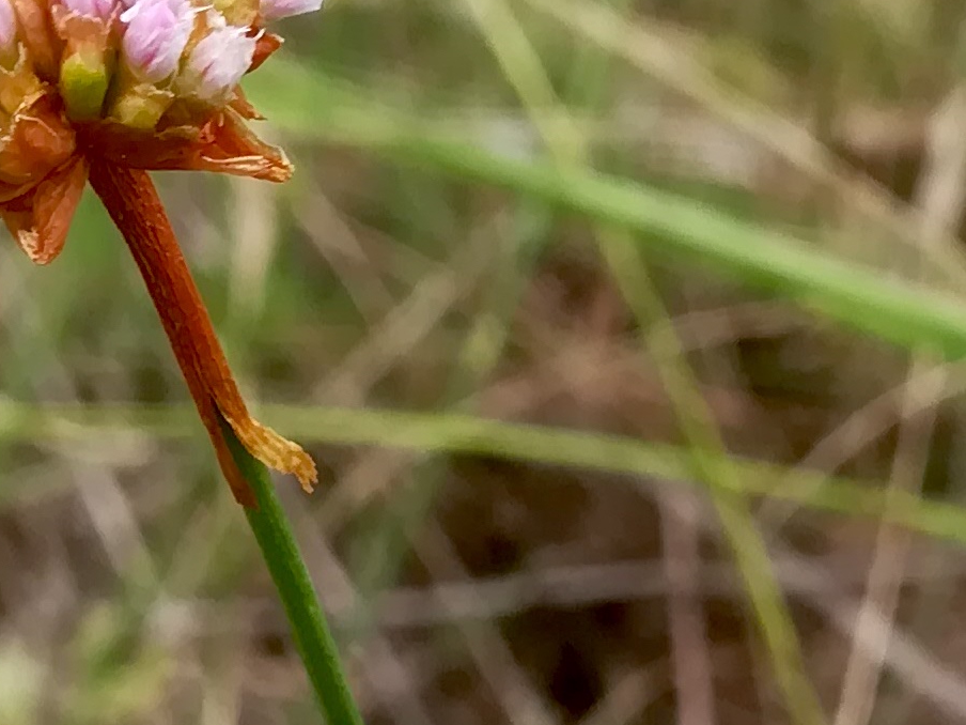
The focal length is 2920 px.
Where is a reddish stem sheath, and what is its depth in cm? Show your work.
Location: (186, 319)
Edges: (96, 138), (300, 483)
Size in the image = √((300 − 96)² + (483 − 138)²) = 401 px
Physical size ≈ 1.2 cm
Distance from the camera = focal length × physical size ÷ size in the image = 2920 × 1.2 ÷ 401 = 8.7 cm
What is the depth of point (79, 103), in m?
0.092
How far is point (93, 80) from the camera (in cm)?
9.2
